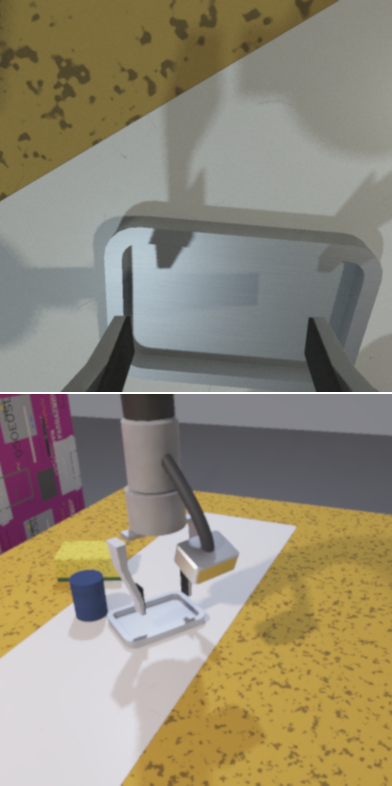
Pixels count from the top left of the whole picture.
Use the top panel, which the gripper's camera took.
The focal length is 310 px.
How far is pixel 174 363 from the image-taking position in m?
0.151

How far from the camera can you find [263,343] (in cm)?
14.6

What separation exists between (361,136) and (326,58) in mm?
31

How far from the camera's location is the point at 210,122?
11.6 centimetres

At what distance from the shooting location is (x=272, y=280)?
0.439ft

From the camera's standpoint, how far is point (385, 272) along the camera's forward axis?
0.131 metres

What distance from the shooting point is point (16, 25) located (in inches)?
4.36

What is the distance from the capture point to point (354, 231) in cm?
12.6

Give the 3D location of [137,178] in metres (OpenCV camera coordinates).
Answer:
(-0.023, -0.007, 0.126)

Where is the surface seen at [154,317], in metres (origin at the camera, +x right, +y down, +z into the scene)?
(-0.019, 0.057, 0.146)

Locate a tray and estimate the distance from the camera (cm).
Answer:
(235, 299), 13.9 cm

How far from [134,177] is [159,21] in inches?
2.24

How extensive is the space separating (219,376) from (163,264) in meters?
0.061

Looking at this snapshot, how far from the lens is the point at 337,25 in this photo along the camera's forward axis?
3.96 inches

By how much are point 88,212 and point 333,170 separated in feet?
0.331
